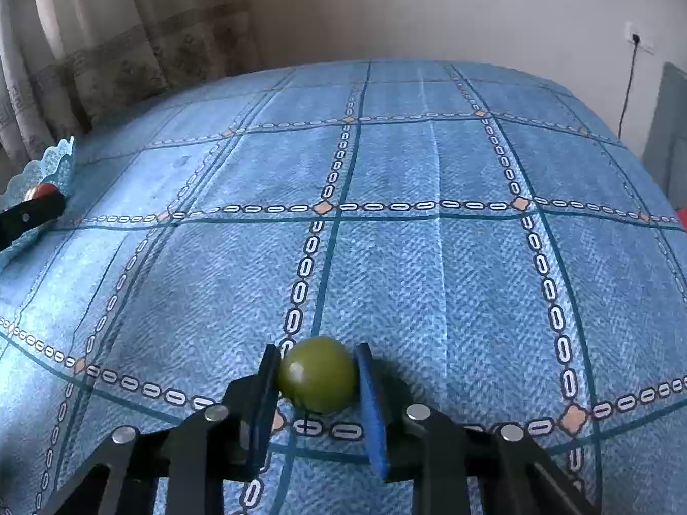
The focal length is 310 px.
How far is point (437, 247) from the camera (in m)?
0.155
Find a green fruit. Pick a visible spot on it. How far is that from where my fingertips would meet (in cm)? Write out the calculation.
Where the fingertips would meet: at (319, 360), depth ≈ 12.9 cm
Green fruit: at (318, 375), depth ≈ 10.2 cm
Ahead = object depth - fingertip depth = 10.2 - 12.9 = -2.7 cm
Right of the fingertips ≈ -0.1 cm
Down from the fingertips ≈ -0.2 cm
Total distance = √(ahead² + right² + down²) = √((-2.7)² + (-0.1)² + (-0.2)²) = 2.7 cm
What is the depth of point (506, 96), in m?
0.260
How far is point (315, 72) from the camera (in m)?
0.405
